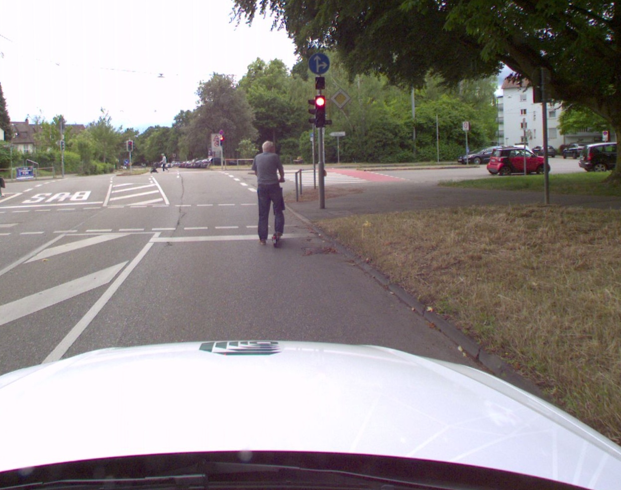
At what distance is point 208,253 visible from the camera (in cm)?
772

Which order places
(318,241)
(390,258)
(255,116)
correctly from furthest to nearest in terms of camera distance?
(255,116) > (318,241) > (390,258)

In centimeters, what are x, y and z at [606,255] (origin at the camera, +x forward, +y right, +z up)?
(579, 306, -5)

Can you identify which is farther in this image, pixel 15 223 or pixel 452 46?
pixel 452 46

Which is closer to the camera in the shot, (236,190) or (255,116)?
(236,190)

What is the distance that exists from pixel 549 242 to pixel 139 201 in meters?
13.2

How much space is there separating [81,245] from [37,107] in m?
77.0

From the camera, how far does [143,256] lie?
735cm

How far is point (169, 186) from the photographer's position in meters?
22.3

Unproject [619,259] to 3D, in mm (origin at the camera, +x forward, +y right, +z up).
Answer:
(5340, 2922, -74)

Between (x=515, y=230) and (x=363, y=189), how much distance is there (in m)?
12.6

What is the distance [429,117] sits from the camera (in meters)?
44.9

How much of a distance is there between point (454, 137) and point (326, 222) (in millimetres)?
39651

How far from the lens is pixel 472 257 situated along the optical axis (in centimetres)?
601

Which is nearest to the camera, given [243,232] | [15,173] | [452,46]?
[243,232]

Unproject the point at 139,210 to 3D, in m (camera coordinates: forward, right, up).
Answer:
(13.51, -5.04, 0.94)

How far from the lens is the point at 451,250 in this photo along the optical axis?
6.39 meters

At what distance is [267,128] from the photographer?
60567 millimetres

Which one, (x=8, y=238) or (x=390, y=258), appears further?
(x=8, y=238)

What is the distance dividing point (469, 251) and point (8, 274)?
5.88 m

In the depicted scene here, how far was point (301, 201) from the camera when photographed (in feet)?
52.1

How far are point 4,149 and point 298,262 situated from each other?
3590 cm

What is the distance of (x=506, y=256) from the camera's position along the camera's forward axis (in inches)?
233
